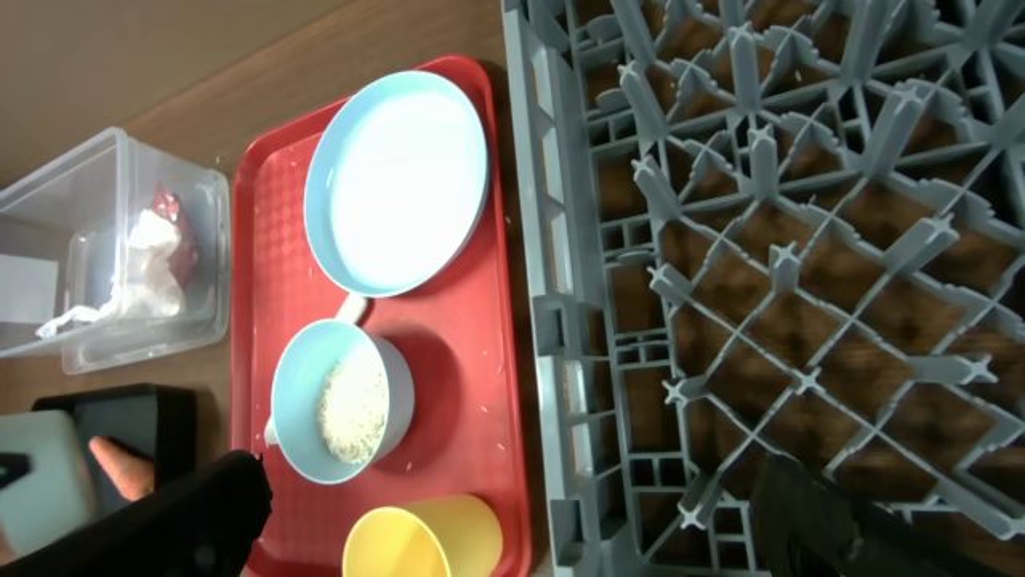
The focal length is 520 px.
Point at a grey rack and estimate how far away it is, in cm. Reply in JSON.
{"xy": [798, 104], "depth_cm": 29.2}
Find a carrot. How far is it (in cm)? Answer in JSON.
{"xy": [130, 470], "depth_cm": 52.6}
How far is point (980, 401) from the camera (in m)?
0.24
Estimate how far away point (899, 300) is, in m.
0.26
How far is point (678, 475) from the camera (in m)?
0.30
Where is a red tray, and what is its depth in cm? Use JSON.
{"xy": [446, 322], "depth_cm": 39.6}
